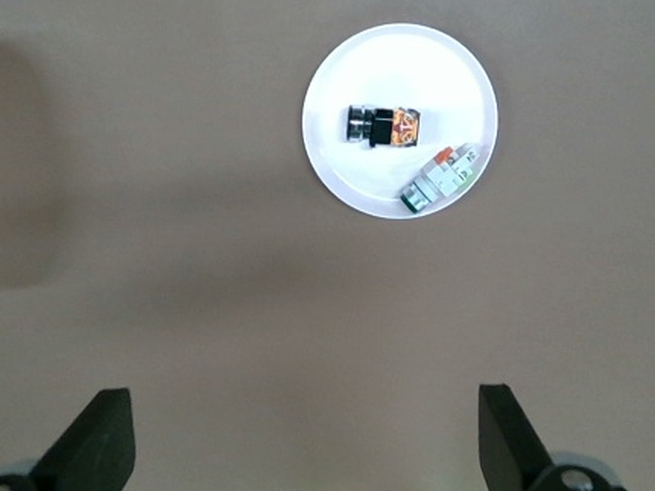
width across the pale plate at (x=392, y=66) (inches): 7.3
